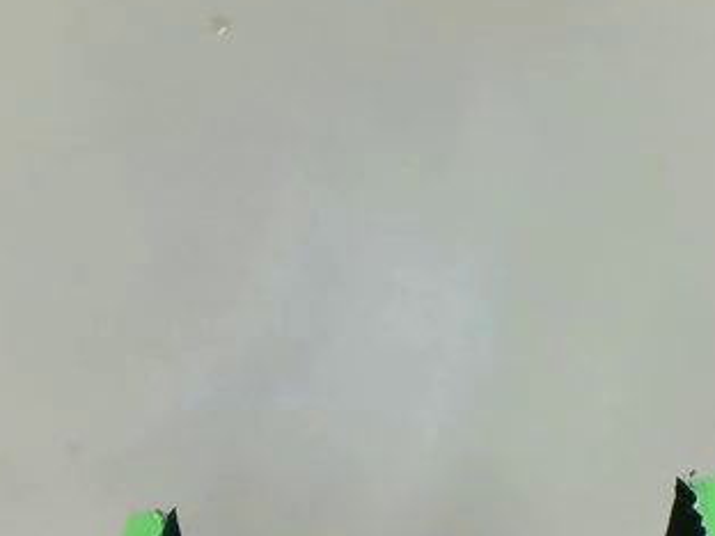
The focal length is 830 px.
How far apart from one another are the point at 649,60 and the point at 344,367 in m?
0.217

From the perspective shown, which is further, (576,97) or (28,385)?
(576,97)

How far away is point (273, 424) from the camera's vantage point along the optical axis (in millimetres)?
338

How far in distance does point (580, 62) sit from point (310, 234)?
15.8 cm

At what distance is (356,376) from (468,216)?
87 mm

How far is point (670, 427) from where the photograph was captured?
35.3 cm

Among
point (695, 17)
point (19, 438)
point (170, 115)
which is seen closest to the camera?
point (19, 438)

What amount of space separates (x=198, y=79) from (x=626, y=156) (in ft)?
0.667

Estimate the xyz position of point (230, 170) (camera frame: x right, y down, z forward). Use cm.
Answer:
(-5.6, -4.3, 36.1)

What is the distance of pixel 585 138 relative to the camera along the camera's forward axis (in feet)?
1.247

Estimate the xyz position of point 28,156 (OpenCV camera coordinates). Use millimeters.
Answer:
(-149, -51, 355)

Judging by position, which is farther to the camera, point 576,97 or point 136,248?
point 576,97

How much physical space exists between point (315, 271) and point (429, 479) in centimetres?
10.1

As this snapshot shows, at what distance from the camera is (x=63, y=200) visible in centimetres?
35.2

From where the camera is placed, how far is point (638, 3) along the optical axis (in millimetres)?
401

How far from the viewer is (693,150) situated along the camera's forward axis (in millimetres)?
385

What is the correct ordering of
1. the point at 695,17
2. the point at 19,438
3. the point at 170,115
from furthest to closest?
the point at 695,17 > the point at 170,115 > the point at 19,438

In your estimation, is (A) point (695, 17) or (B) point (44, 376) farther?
(A) point (695, 17)

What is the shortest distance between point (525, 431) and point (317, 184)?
0.140 meters

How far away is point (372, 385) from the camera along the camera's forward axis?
1.133 ft

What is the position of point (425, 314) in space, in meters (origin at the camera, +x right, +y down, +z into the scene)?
(0.029, 0.020, 0.354)

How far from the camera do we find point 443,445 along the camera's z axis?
0.342 metres

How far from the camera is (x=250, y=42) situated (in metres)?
0.376
